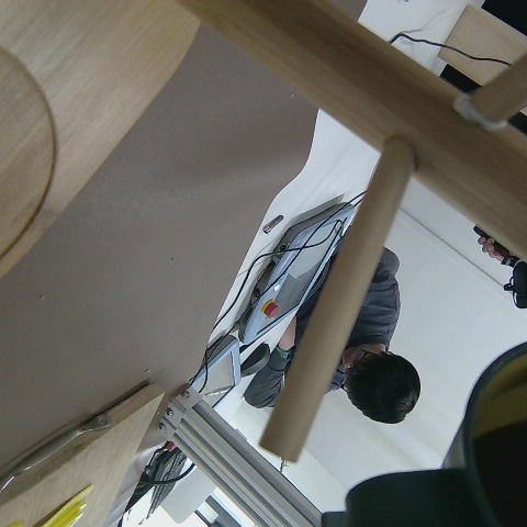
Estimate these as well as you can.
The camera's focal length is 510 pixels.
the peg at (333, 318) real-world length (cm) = 8
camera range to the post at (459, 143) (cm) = 12
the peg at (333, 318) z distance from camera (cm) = 12
